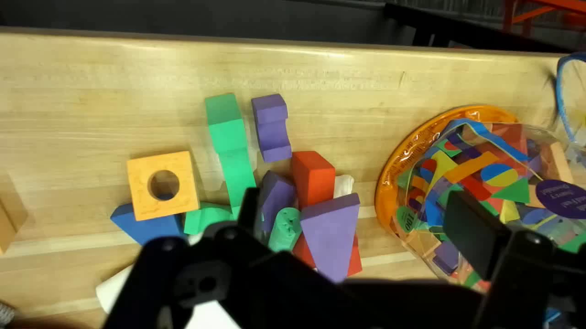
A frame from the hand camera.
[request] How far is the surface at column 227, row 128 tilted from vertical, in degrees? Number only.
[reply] 83
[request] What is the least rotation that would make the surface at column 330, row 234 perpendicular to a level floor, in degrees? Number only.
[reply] 74
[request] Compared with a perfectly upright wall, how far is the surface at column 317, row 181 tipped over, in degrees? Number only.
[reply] 82
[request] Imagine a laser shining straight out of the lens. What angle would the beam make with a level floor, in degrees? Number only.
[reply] 54
